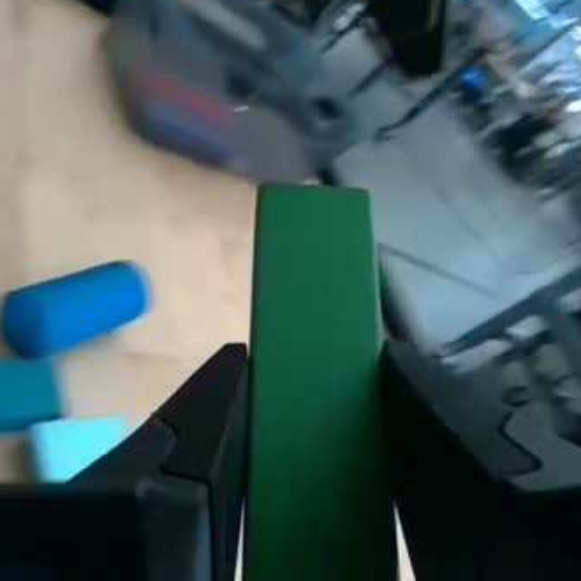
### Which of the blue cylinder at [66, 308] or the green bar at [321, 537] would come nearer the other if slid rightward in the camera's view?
The blue cylinder

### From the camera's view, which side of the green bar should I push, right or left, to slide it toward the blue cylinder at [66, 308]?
Right

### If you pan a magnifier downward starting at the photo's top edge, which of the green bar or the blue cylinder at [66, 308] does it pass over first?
The blue cylinder

